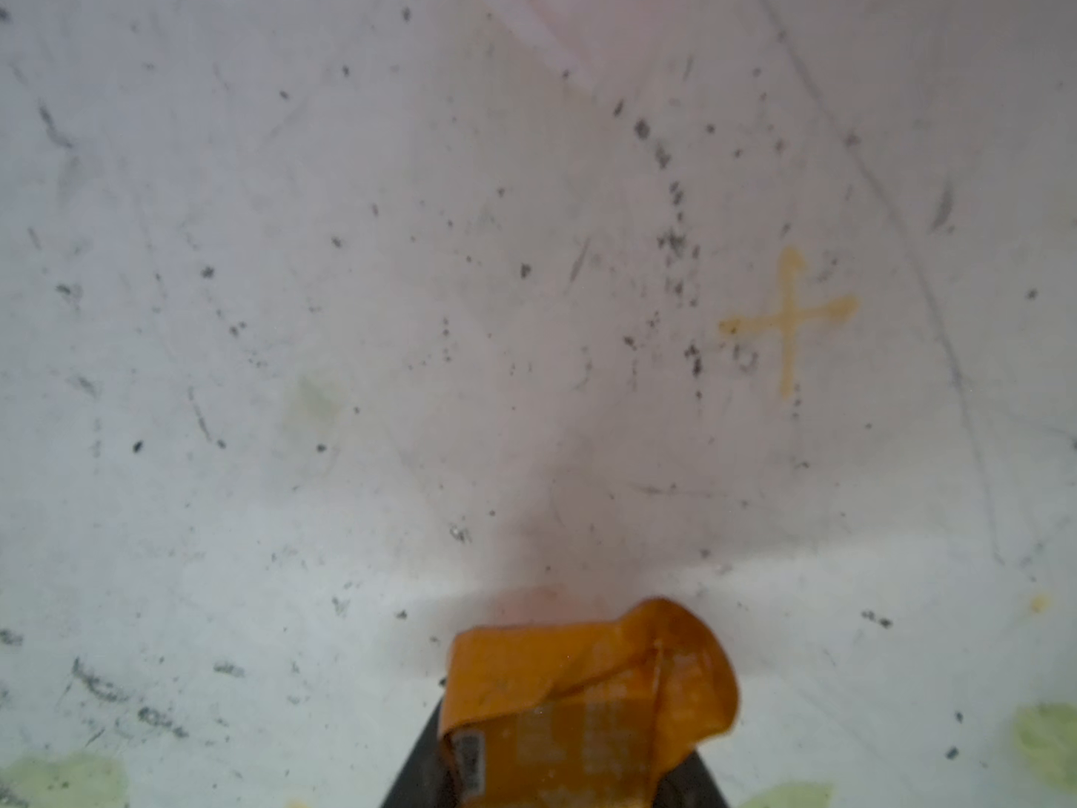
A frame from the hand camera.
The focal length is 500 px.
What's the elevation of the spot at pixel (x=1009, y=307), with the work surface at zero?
0.0 inches.
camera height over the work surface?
3.8 inches.
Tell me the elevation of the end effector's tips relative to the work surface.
1.1 inches.
